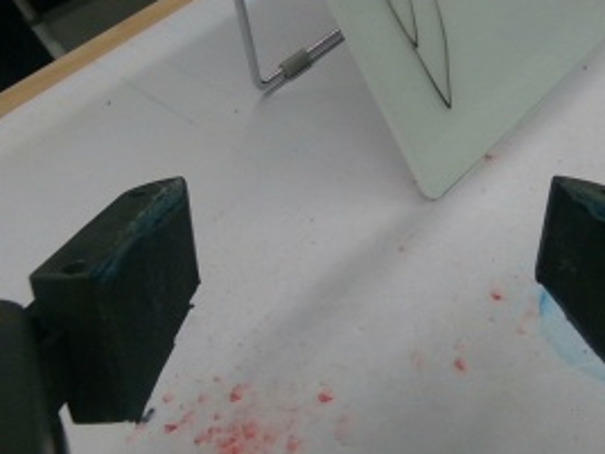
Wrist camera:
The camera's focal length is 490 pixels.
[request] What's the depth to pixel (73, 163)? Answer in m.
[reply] About 0.304 metres
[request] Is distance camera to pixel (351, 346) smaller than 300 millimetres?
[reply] Yes
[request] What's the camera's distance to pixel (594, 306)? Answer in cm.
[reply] About 9.1 centimetres
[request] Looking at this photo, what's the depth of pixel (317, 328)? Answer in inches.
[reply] About 7.1 inches
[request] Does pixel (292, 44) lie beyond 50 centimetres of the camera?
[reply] No
